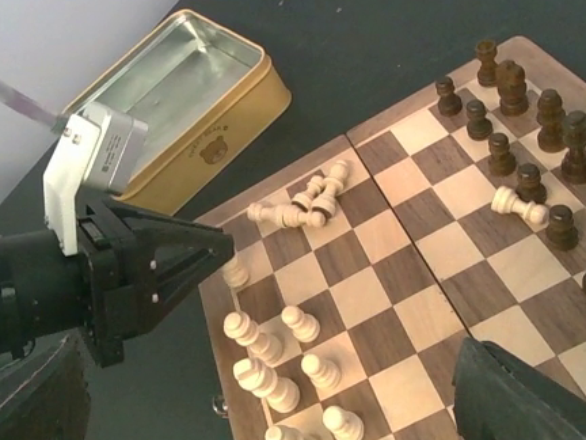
From where this photo was taken, how far away is the point at (x=434, y=413)?
(A) 272 mm
(B) 140 mm
(A)
Is the point at (x=356, y=150) less than 290 mm away from where the picture was taken?
(A) Yes
(B) No
(B)
Estimate the camera's range to the point at (x=270, y=251).
(A) 51 mm
(B) 190 mm
(C) 368 mm
(D) 98 mm
(C)
dist the point at (x=434, y=413) to the point at (x=34, y=34)?
(A) 1372 mm
(B) 633 mm
(B)
